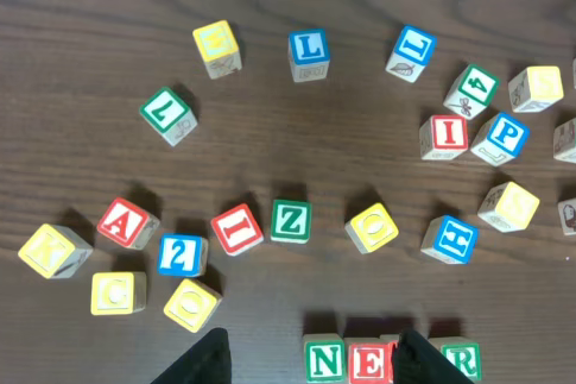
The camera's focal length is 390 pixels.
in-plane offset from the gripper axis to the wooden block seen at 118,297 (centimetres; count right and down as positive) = (-14, 11)
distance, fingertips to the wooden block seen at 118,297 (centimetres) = 23
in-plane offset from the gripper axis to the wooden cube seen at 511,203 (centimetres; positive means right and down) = (17, 6)
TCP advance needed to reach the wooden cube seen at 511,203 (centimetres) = 22
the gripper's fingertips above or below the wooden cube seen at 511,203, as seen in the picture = below
